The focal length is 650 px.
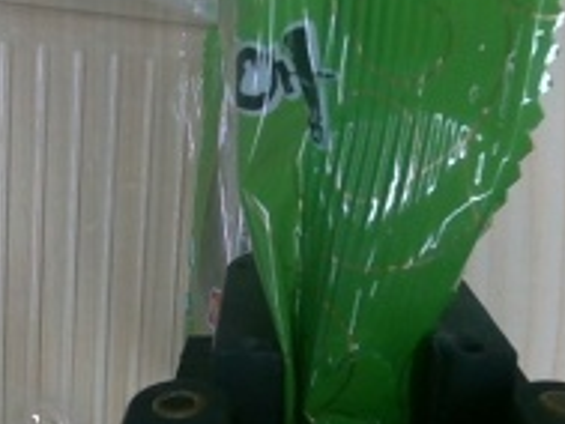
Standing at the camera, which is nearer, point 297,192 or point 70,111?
point 297,192

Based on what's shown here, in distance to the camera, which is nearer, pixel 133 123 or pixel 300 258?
pixel 300 258

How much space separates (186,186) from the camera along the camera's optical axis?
203 millimetres

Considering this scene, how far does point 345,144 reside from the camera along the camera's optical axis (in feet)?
0.24

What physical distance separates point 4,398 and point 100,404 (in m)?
0.03

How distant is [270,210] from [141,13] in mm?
141

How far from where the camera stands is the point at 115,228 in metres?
0.20

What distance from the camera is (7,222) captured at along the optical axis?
7.60 inches

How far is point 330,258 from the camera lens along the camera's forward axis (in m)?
0.07

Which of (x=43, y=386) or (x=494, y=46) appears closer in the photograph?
(x=494, y=46)

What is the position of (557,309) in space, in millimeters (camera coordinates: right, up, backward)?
(99, -35, -233)

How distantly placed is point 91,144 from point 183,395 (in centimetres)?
13.8

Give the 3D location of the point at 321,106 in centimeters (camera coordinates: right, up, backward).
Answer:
(0.4, 1.1, -7.1)

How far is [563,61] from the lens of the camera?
224 millimetres

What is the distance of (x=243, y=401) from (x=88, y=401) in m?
0.14

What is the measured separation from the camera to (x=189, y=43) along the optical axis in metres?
0.20

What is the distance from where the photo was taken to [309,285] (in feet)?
0.25

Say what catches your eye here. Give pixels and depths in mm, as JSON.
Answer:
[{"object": "green snack packet", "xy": [381, 141], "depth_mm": 72}]
